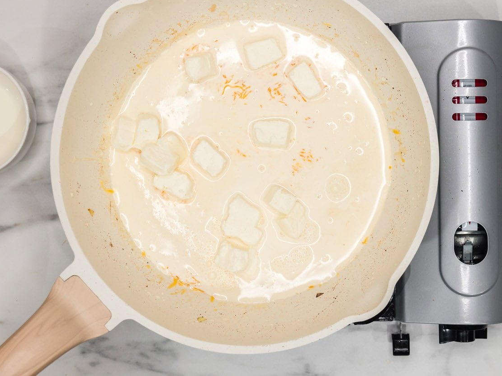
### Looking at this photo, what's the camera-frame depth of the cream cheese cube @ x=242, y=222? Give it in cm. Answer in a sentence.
Along the camera's viewing axis, the cream cheese cube @ x=242, y=222 is 52.5 centimetres out.

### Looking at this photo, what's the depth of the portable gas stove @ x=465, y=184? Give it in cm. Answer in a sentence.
Along the camera's viewing axis, the portable gas stove @ x=465, y=184 is 48.7 centimetres out.

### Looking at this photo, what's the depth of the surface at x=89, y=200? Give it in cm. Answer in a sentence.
Along the camera's viewing axis, the surface at x=89, y=200 is 51.6 centimetres out.

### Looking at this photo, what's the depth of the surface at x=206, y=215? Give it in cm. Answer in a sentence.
Along the camera's viewing axis, the surface at x=206, y=215 is 53.6 centimetres out.

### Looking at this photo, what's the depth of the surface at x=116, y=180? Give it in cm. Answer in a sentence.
Along the camera's viewing axis, the surface at x=116, y=180 is 53.5 centimetres out.

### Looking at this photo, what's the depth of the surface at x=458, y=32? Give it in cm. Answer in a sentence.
Along the camera's viewing axis, the surface at x=458, y=32 is 48.5 centimetres out.

